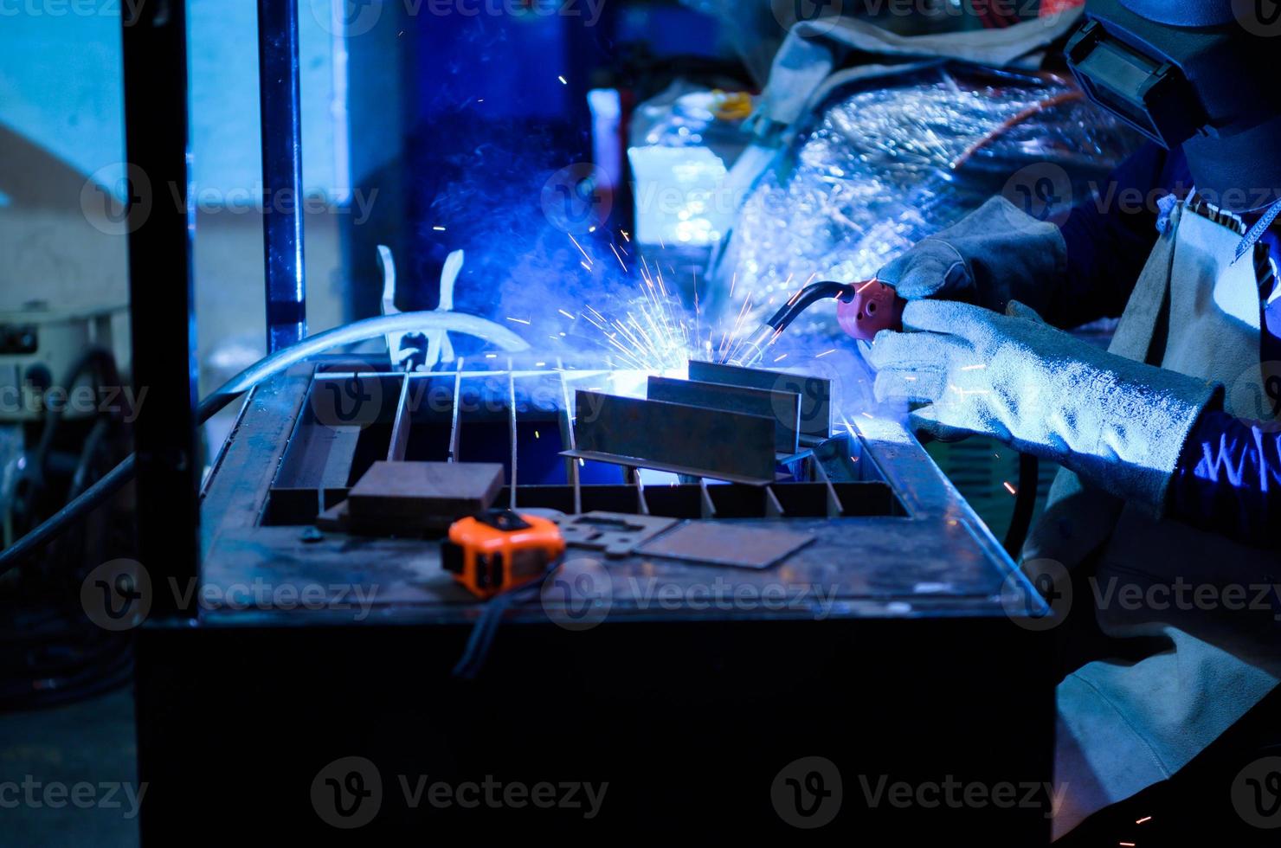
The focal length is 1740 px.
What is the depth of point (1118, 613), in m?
1.563
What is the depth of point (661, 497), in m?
1.332
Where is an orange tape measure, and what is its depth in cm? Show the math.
Pixel: (499, 549)
Edge pixels: (440, 562), (563, 538)
Span in pixels = sqrt((563 - 440)^2 + (562 - 538)^2) = 125 px
Actual span: about 8.4 cm
Depth = focal length * actual span / span in pixels = 1740 * 8.4 / 125 = 116.9 cm
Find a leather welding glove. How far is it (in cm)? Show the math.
Pixel: (1041, 394)
Edge pixels: (875, 340), (1182, 440)
Span in pixels = sqrt((1182 - 875)^2 + (440 - 340)^2) = 323 px
Actual span: about 27.0 cm
Depth = focal length * actual span / span in pixels = 1740 * 27.0 / 323 = 145.4 cm
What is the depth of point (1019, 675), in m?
1.158
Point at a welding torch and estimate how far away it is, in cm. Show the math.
Pixel: (851, 312)
Edge pixels: (743, 343), (901, 298)
Span in pixels = sqrt((901 - 743)^2 + (343 - 298)^2) = 164 px
Actual span: about 15.6 cm
Depth = focal length * actual span / span in pixels = 1740 * 15.6 / 164 = 165.5 cm
